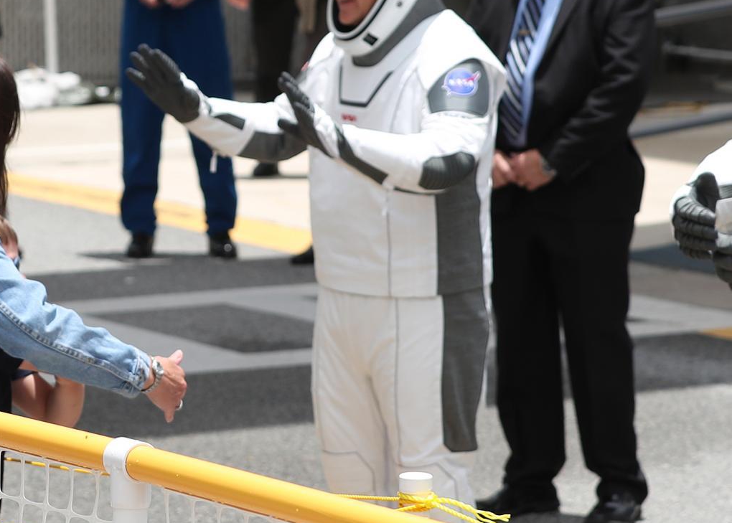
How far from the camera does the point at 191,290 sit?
21.2m

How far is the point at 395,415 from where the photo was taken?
10765 mm

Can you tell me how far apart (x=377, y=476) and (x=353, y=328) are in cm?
45

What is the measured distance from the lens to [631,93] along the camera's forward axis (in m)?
13.5

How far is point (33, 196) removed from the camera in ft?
86.2

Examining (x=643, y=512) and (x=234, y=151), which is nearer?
(x=234, y=151)

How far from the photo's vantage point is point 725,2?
2464 cm

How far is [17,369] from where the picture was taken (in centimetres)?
859

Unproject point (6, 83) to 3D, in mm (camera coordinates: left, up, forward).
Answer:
(654, 324, 8009)

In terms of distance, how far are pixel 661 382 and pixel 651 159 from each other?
10320 mm

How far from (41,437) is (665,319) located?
550 inches

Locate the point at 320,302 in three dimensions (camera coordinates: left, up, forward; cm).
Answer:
(11, -10, 1100)

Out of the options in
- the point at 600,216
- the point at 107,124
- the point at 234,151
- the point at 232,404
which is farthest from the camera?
the point at 107,124

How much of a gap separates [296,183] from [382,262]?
16213mm

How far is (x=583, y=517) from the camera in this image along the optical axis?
14.3 metres

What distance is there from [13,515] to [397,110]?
12.9ft

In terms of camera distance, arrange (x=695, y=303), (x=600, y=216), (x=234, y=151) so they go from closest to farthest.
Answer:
(x=234, y=151) < (x=600, y=216) < (x=695, y=303)

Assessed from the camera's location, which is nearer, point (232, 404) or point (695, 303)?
point (232, 404)

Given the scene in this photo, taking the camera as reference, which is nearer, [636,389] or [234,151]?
[234,151]

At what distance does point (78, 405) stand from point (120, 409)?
27.8 feet

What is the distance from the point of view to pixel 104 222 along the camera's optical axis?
2473cm

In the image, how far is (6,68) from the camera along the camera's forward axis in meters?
8.05

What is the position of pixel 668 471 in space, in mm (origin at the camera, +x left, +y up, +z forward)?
(-1049, -729, 15261)
